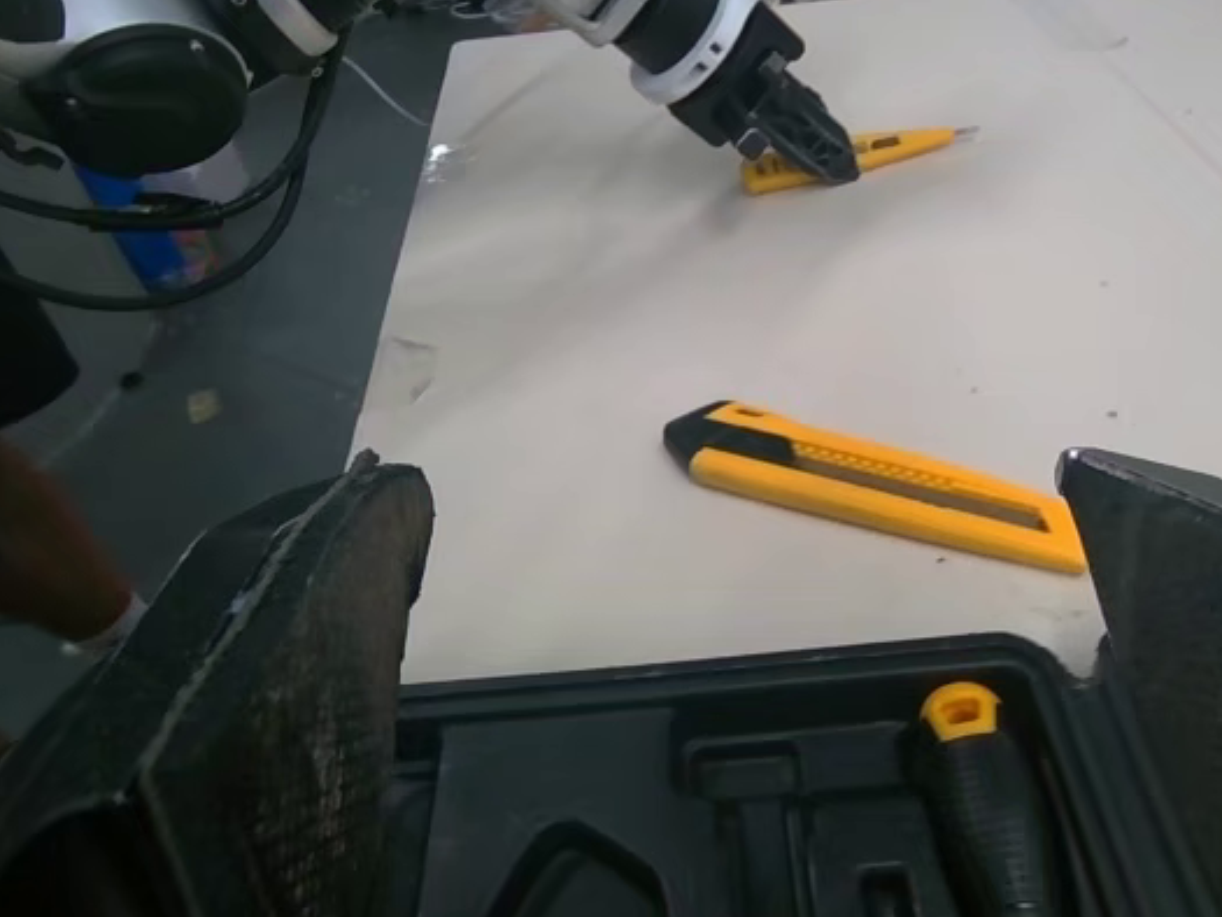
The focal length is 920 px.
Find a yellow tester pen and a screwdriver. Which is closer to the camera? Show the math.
Yellow tester pen: pixel (743, 450), depth ~ 29.8 cm
Screwdriver: pixel (971, 771), depth ~ 20.4 cm
Comparison: 20.4 < 29.8
Closer: screwdriver
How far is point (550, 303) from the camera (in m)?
0.39
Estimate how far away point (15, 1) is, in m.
0.27
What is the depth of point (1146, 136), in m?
0.44
